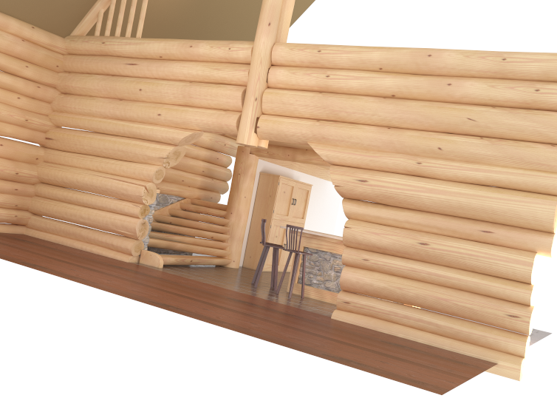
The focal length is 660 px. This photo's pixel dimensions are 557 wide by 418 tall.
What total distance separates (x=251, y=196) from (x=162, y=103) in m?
3.79

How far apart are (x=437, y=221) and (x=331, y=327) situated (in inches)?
90.3

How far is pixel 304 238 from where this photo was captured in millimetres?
12860

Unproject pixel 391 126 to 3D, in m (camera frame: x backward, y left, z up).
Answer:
(-10.60, -1.83, 1.32)

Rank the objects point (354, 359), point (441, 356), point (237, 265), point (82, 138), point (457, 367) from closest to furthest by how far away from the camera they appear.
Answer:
point (354, 359)
point (457, 367)
point (441, 356)
point (82, 138)
point (237, 265)

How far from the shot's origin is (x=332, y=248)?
1256 cm

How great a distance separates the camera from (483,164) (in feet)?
32.0

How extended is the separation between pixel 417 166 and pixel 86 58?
7816 mm

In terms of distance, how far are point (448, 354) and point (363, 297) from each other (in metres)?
1.70

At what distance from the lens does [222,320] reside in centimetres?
849

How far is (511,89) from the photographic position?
31.7ft

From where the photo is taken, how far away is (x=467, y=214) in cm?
977

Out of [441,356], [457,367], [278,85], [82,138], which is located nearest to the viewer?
[457,367]

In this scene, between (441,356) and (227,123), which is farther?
(227,123)

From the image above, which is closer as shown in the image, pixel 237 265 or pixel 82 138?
pixel 82 138

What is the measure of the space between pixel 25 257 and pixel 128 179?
292 centimetres

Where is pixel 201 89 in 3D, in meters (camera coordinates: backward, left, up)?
(-12.34, 1.46, 2.26)

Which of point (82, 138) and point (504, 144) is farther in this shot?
point (82, 138)

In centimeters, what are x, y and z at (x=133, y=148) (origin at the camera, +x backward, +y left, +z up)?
(-1312, 292, 122)

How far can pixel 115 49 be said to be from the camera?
1359cm

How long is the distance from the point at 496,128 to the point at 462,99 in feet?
2.41

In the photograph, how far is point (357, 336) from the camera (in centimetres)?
922

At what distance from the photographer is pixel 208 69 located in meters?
12.4
